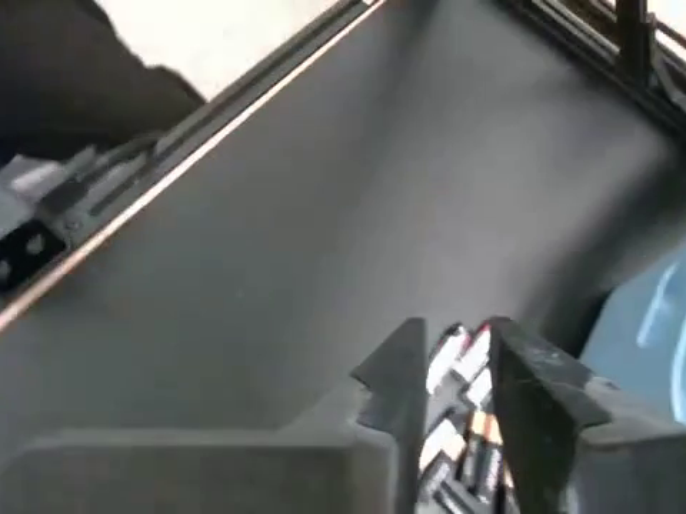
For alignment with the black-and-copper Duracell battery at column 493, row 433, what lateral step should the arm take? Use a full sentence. The lateral move that lines the hand up with the black-and-copper Duracell battery at column 493, row 433 is 0.003 meters right.
